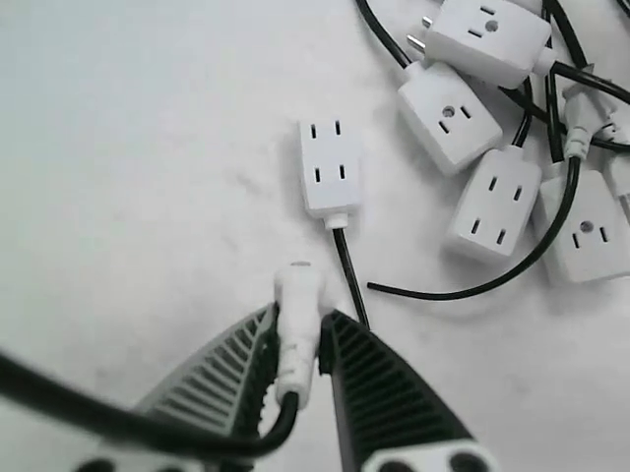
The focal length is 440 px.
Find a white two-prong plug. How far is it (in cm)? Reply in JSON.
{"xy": [490, 39], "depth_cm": 20.1}
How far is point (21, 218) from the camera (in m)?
0.27
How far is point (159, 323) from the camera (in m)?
0.24
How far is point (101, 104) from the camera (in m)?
0.27
